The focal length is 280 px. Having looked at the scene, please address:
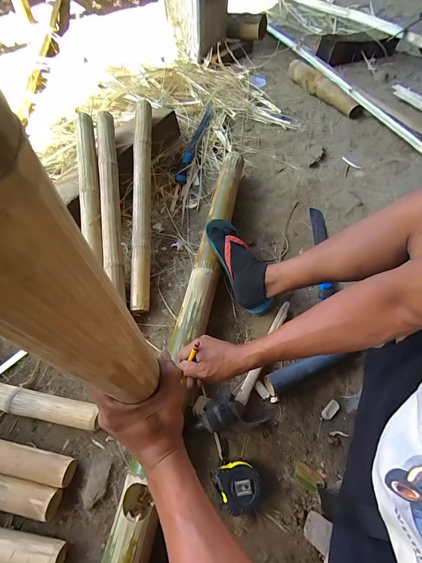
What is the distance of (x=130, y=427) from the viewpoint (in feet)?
0.916

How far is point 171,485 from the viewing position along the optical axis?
0.877 feet

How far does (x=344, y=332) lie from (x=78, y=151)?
82.8 cm

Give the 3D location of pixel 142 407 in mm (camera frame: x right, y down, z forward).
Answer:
(-69, 127, 283)

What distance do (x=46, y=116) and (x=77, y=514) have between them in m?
1.411

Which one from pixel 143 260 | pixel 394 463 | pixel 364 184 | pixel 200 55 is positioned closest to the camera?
pixel 394 463

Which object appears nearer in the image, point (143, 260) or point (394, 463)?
point (394, 463)

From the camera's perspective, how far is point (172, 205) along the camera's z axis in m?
0.945

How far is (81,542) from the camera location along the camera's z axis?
50.3cm

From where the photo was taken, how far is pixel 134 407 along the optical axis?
0.279m

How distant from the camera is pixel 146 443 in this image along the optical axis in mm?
284

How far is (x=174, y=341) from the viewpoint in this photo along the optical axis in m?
0.610

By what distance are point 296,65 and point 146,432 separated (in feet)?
5.613

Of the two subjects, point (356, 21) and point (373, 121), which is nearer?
point (373, 121)

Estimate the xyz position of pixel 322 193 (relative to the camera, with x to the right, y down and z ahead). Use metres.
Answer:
(0.393, -0.311, 0.986)

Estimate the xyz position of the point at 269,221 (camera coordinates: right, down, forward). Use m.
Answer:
(0.195, -0.198, 0.923)

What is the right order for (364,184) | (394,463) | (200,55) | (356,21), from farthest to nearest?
(356,21) > (200,55) > (364,184) > (394,463)

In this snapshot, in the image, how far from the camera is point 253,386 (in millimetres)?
612

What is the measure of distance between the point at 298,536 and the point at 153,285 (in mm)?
606

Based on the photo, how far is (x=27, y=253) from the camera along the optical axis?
83mm

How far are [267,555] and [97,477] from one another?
13.15 inches

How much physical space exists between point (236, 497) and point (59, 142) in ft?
4.092

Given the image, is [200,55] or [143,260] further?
[200,55]
